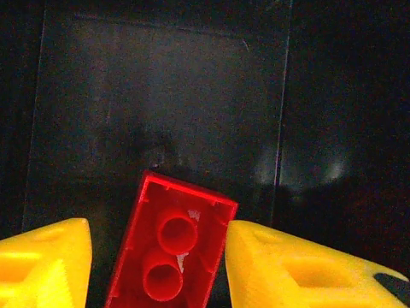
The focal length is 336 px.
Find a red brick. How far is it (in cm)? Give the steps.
Position in the image: (170, 264)
Endpoints: (123, 244), (216, 273)
Apparent size = √((216 − 123)² + (273 − 244)²) = 97 px
Real size ≈ 3.1 cm
Depth = focal length × real size ÷ apparent size = 336 × 3.1 ÷ 97 = 10.7 cm
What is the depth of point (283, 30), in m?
0.134
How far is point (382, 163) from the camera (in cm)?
8.0
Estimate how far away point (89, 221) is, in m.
0.128
